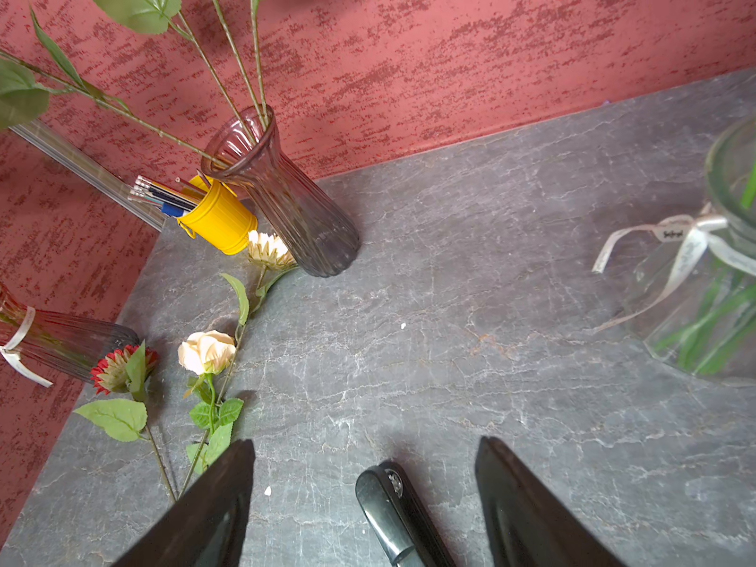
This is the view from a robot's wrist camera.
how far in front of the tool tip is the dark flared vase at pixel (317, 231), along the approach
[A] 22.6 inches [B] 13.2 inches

B

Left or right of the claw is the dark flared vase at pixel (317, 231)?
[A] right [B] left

B

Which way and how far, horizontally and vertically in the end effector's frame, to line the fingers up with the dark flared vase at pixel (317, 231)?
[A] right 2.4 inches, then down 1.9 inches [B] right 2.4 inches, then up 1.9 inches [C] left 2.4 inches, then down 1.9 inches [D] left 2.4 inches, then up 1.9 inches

C

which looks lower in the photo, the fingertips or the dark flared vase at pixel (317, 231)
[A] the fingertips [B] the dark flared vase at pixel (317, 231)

A

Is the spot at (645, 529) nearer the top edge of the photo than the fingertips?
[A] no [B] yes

A

